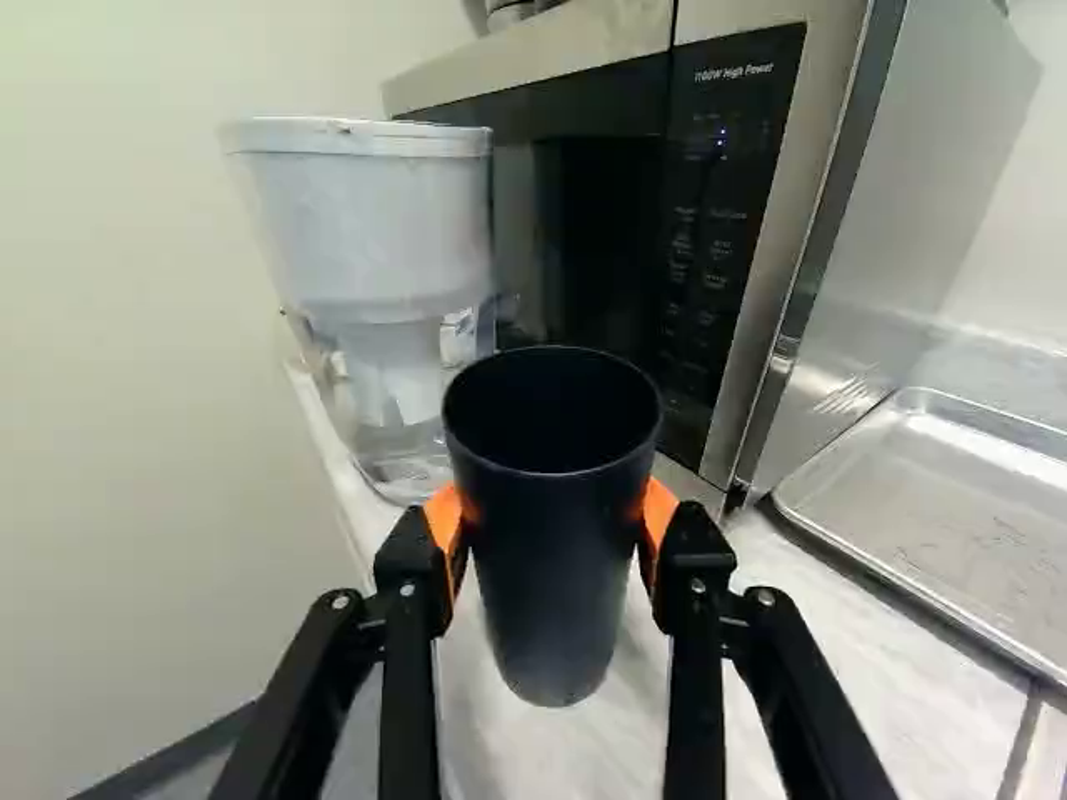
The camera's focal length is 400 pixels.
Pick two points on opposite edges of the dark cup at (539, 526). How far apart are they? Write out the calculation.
Actual size ≈ 5.9 cm
Edge pixels: (465, 526), (639, 526)
Apparent size = 639 − 465 = 174 px
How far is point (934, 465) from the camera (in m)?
0.38
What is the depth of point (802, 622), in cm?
11.1
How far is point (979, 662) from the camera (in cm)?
21.5
